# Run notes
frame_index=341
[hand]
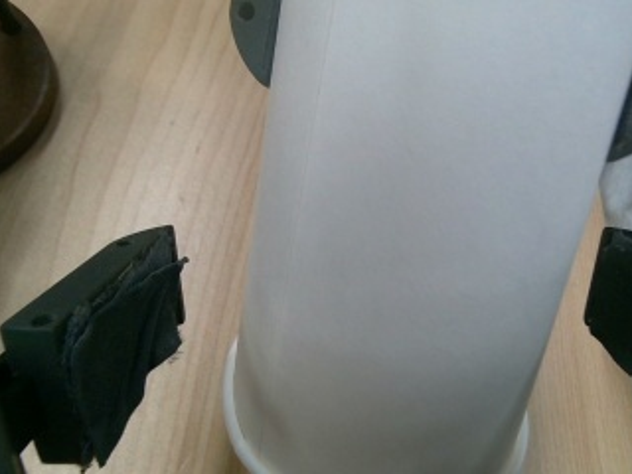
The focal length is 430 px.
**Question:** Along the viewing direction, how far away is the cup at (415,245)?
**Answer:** 5.8 cm.

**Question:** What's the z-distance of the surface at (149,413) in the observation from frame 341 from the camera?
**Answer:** 15.1 cm.

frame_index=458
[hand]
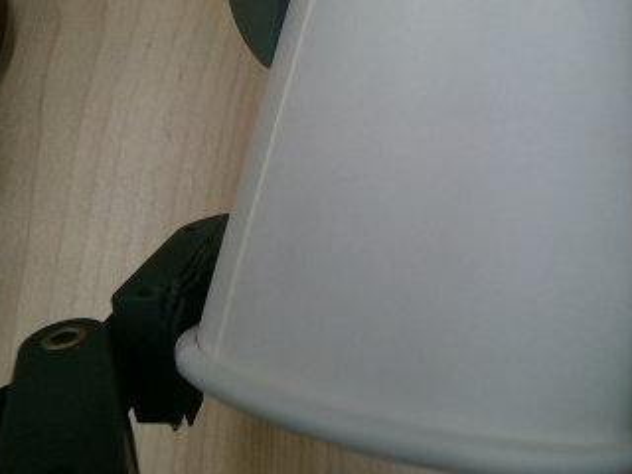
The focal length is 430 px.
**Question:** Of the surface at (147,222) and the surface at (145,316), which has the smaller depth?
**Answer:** The surface at (145,316).

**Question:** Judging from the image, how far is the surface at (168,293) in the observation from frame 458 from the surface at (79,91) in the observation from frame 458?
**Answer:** 12.6 cm.

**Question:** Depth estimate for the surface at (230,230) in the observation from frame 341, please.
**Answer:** 18.2 cm.

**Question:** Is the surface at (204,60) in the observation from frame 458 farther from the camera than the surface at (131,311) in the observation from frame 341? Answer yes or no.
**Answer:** Yes.

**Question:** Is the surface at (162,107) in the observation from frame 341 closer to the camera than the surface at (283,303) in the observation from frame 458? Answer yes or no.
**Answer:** No.

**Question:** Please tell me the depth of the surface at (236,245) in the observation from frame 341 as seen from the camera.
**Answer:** 18.0 cm.

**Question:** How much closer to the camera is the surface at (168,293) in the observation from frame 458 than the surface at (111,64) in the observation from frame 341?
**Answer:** 13.3 cm.

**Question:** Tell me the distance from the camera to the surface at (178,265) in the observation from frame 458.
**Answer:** 7.8 cm.

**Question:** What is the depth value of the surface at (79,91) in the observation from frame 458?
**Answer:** 16.2 cm.

